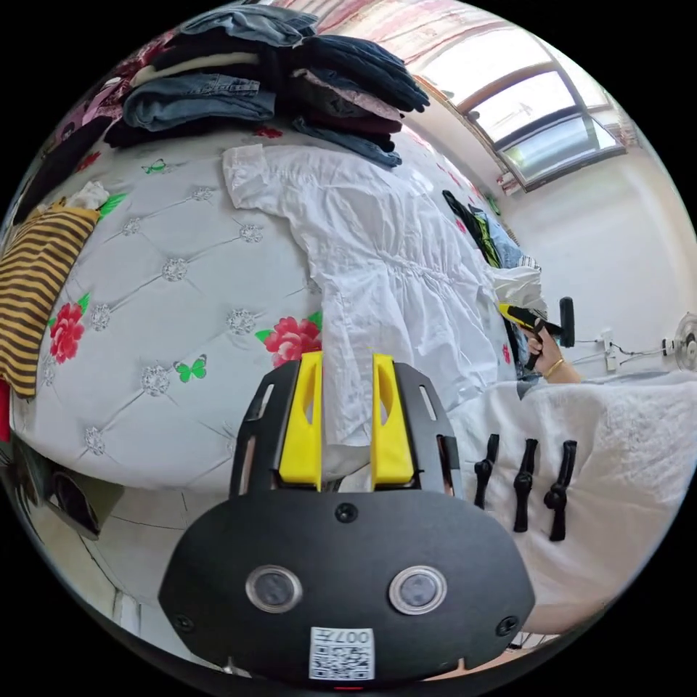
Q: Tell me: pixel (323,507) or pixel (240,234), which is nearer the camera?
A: pixel (323,507)
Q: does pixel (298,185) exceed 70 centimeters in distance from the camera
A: Nope
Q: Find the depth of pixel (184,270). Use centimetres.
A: 21.3
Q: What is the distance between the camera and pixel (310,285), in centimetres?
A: 30.9
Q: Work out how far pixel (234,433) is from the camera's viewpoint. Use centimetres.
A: 21.3
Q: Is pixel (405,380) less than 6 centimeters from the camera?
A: Nope
